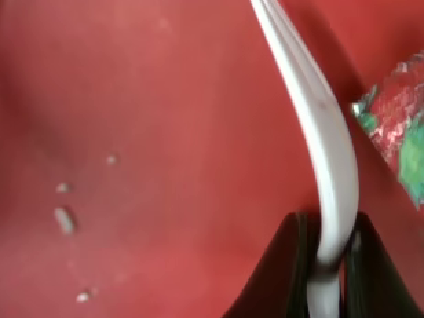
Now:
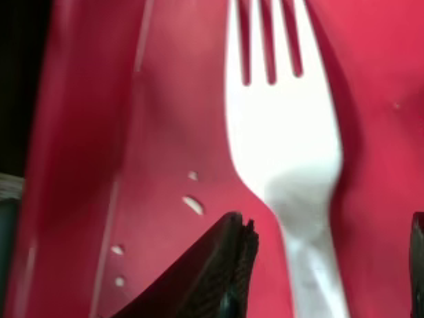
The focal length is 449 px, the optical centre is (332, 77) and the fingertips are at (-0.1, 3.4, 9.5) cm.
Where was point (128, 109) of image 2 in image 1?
out of view
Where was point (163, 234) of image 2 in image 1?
[27, 255]
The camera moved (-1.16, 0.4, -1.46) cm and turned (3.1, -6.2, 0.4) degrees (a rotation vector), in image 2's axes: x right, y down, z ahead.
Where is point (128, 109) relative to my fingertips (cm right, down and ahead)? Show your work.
Same point in image 1: out of view, so can't triangulate
Estimated depth ≈ 11.5 cm
Right of the camera = (x − centre x) × depth / focal length = (128 − 332) × 11.5 / 449 = -5.2 cm
Down from the camera = (y − centre y) × depth / focal length = (109 − 77) × 11.5 / 449 = 0.8 cm
Offset = (right, down, depth) − fingertips = (-5.2, 0.8, 11.5) − (-0.1, 3.4, 9.5) = (-5.1, -2.6, 2.0) cm
Between the fingers? no
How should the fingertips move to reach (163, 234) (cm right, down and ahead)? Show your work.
Same point in image 1: (27, 255)
Lens distortion: small
Without the rotation = (27, 255) rotated by (-3.1, 6.2, -0.4) degrees = (89, 273)
Disparity in x = 89 − 163 = -74 px
Pixels from centre = 89 − 332 = -243 px
Depth = (focal length × move right − pixels from centre × move ahead) / disparity = (449 × (-1.16) − (-243) × (-1.46)) / (-74) = (-520.84 − 354.78) / (-74) = -875.62 / (-74) = 11.8 cm
Right of the camera = (x − centre x) × depth / focal length = (163 − 332) × 11.8 / 449 = -4.4 cm
Down from the camera = (y − centre y) × depth / focal length = (234 − 77) × 11.8 / 449 = 4.1 cm
Offset = (right, down, depth) − fingertips = (-4.4, 4.1, 11.8) − (-0.1, 3.4, 9.5) = (-4.3, 0.7, 2.3) cm
Between the fingers? no
